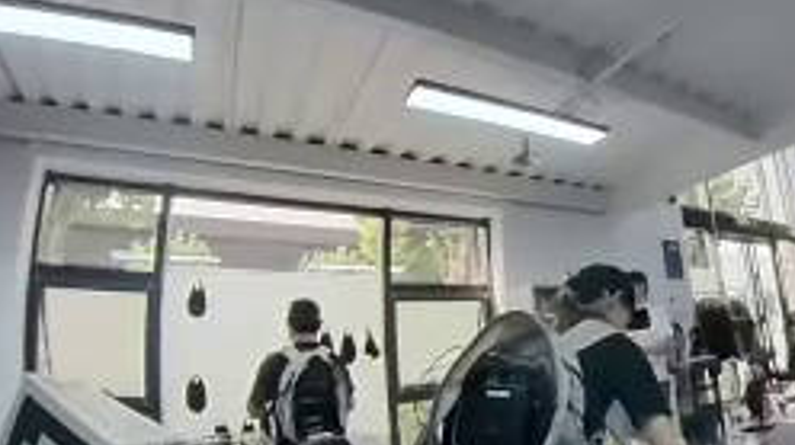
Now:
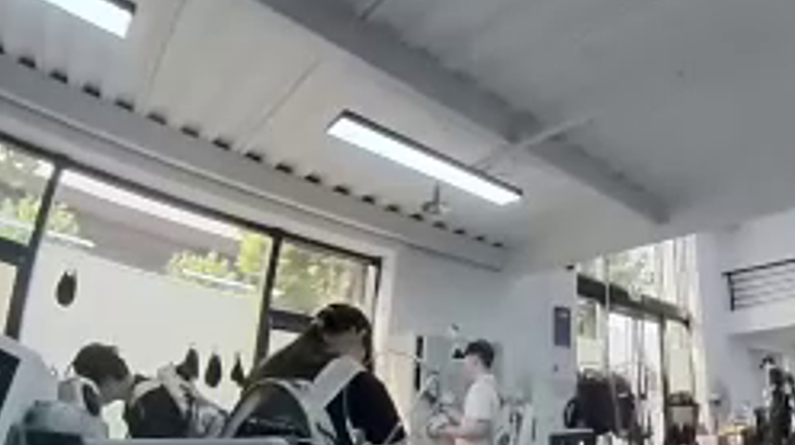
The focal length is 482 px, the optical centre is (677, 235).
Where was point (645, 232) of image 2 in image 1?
[741, 151]
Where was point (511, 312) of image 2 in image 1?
[621, 252]
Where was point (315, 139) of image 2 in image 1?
[399, 115]
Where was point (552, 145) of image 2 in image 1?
[629, 75]
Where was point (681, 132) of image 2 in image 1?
[759, 39]
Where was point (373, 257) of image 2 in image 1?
[481, 219]
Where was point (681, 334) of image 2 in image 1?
[793, 253]
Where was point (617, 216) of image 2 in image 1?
[709, 138]
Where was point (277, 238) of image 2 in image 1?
[387, 218]
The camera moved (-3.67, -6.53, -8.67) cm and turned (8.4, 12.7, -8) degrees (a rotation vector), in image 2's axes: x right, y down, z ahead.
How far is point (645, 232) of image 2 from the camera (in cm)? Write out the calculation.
Same point in image 1: (741, 151)
Lens distortion: small
With the camera's turn undone = (741, 151) rotated by (-8.4, -12.7, 8) degrees = (640, 225)
Disparity in y = 225 − 232 = -7 px, too small to triangulate
Depth ≈ 407.0 cm
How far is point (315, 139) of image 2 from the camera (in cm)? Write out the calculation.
Same point in image 1: (399, 115)
Lens distortion: too large to triangulate
Depth ≈ 274.3 cm
